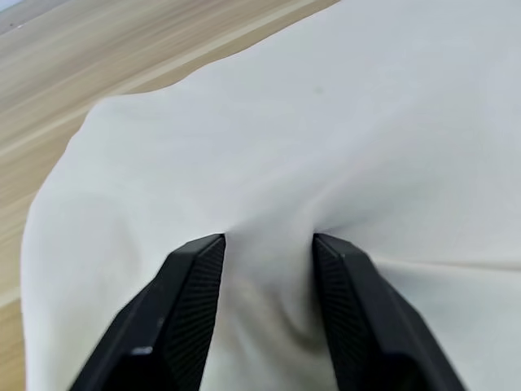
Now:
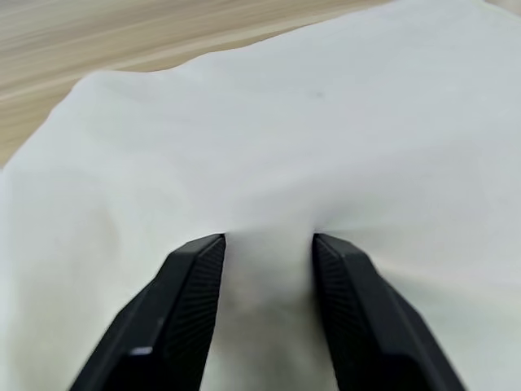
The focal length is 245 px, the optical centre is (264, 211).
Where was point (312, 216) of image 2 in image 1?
[253, 231]
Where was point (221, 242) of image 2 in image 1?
on the gripper
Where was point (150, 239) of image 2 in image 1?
[101, 283]
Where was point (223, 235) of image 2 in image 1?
on the gripper
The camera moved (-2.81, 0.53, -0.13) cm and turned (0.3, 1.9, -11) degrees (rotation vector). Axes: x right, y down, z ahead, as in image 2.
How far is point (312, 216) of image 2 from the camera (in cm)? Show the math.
Same point in image 1: (253, 231)
Lens distortion: small
Corrected for the turn = (253, 231) rotated by (-0.3, -1.9, 11) degrees = (241, 229)
Shift in x = 241 − 312 = -71 px
Pixels from centre = 241 − 264 = -23 px
Depth = (focal length × move right − pixels from centre × move ahead) ÷ shift = (245 × (-2.81) − (-23) × (-0.13)) ÷ (-71) = (-688.45 − 2.99) ÷ (-71) = -691.44 ÷ (-71) = 9.7 cm
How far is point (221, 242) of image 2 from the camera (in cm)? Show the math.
Same point in image 1: it moves with the camera, so can't triangulate
Depth ≈ 8.6 cm
